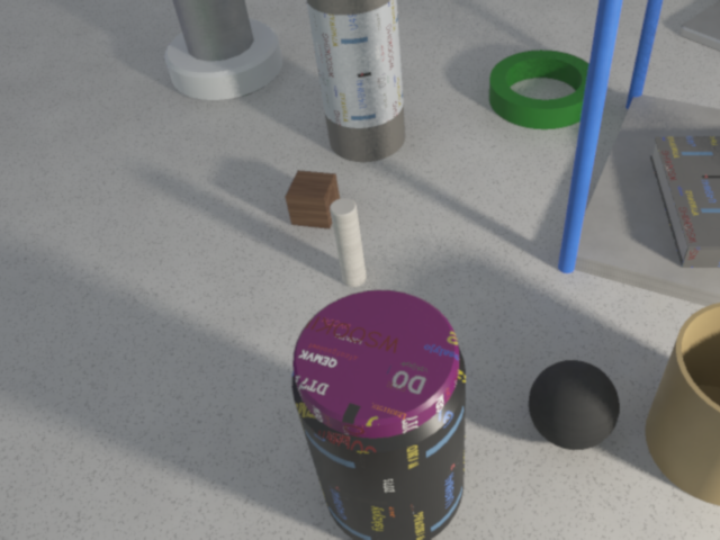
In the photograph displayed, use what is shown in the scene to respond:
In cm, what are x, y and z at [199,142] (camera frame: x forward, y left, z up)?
(72.6, 16.3, 13.0)

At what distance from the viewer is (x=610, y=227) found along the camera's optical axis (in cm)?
56.4

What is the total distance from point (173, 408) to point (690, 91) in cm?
58.2

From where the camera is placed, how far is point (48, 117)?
0.784 m

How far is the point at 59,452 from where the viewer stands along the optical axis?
0.494 m

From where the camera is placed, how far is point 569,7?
0.844 meters

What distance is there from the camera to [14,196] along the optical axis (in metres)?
0.695

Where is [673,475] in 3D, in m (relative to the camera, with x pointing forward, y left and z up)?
(0.427, -0.194, -0.127)

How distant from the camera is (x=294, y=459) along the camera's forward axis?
18.56 inches

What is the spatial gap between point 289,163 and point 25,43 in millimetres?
451

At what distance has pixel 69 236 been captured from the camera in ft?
2.121

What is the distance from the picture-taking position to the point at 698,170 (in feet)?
1.865

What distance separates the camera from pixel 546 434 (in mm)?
434

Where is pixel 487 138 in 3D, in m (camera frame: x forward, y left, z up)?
(0.685, -0.125, 0.128)
